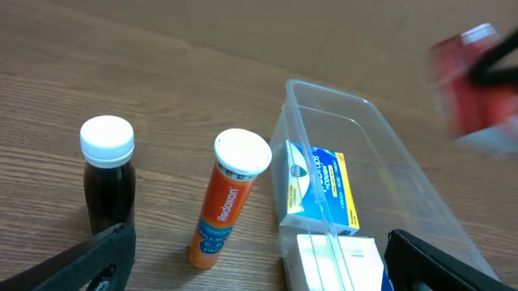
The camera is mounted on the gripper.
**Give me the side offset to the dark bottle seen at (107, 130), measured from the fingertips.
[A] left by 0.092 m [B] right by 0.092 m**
[A]

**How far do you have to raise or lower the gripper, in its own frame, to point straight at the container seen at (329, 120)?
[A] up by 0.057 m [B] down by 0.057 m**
[B]

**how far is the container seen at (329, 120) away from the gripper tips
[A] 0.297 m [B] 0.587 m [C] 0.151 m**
[A]

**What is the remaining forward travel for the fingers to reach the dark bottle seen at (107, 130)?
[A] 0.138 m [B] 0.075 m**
[B]

